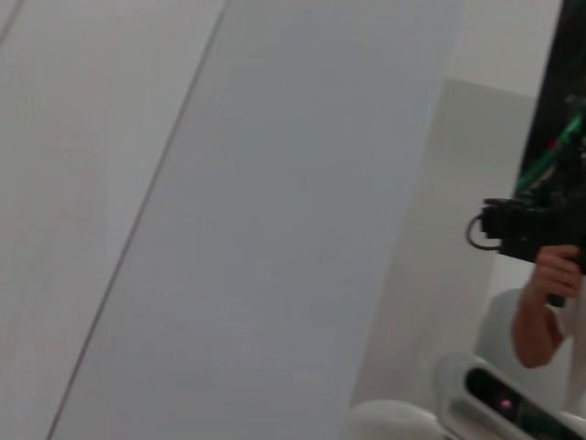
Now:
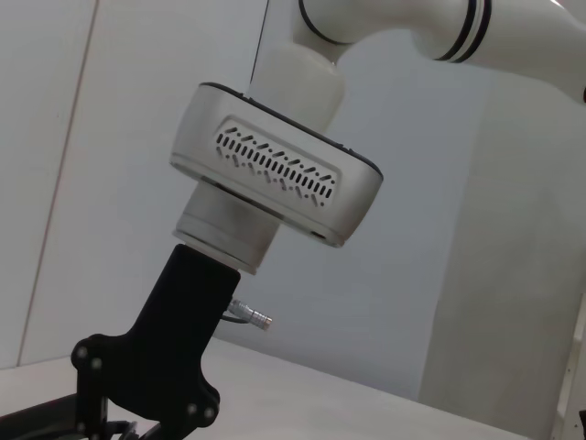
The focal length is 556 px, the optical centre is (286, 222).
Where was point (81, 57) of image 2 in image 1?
out of view
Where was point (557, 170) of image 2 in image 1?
[436, 311]
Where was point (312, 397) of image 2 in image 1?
out of view
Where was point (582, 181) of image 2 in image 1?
[459, 325]
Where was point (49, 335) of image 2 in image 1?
out of view
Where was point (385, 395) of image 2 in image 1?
out of view
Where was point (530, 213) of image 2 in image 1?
[410, 351]
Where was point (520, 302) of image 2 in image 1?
out of view
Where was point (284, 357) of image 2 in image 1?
out of view
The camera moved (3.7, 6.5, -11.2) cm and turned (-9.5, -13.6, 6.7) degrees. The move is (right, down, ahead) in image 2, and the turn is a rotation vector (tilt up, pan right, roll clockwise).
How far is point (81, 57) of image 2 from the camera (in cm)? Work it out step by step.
Match in image 1: out of view, so can't triangulate
Estimated depth: about 61.7 cm
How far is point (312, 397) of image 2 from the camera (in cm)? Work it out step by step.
Match in image 1: out of view, so can't triangulate
Estimated depth: about 74.3 cm
